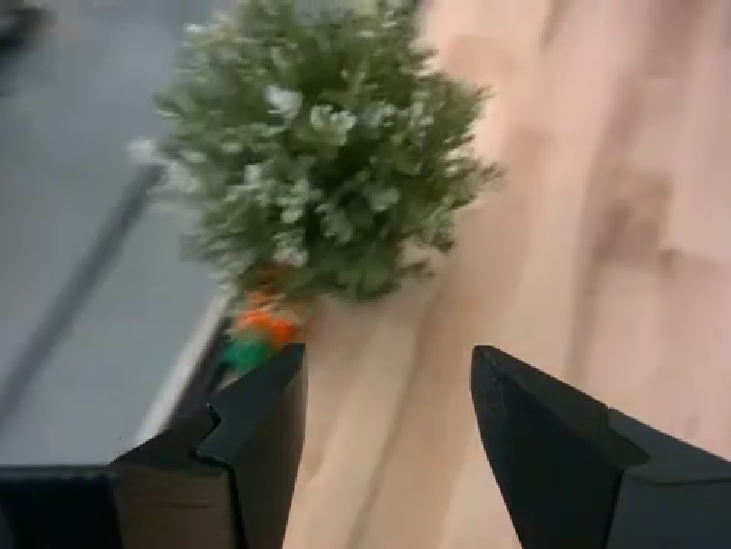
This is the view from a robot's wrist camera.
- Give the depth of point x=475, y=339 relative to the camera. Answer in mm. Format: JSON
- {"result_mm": 350}
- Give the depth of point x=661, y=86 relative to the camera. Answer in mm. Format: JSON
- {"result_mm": 425}
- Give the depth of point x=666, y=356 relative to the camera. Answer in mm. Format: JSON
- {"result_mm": 323}
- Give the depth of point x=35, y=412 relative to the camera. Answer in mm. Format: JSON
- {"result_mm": 1192}
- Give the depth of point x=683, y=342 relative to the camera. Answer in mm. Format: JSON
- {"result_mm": 325}
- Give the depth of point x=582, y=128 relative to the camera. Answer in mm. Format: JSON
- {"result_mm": 420}
